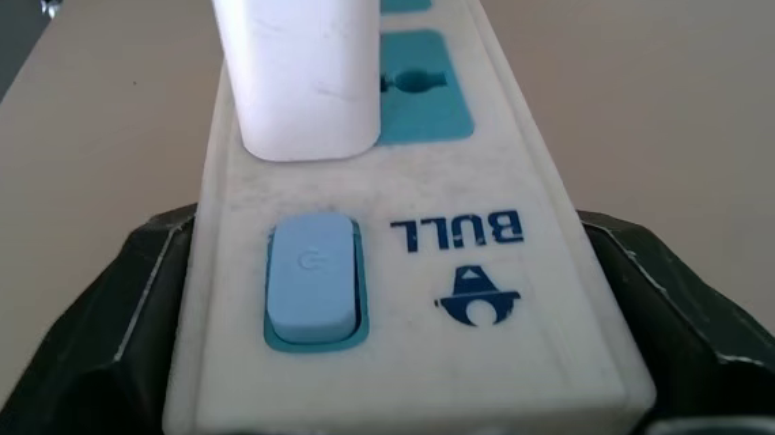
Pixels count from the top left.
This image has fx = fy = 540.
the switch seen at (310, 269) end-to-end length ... 2 centimeters
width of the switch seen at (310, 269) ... 1 centimeter
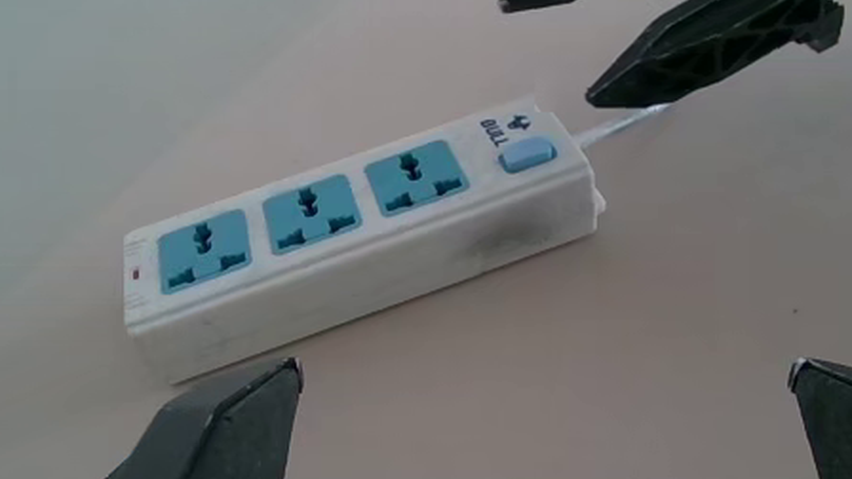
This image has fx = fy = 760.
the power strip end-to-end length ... 17 centimeters
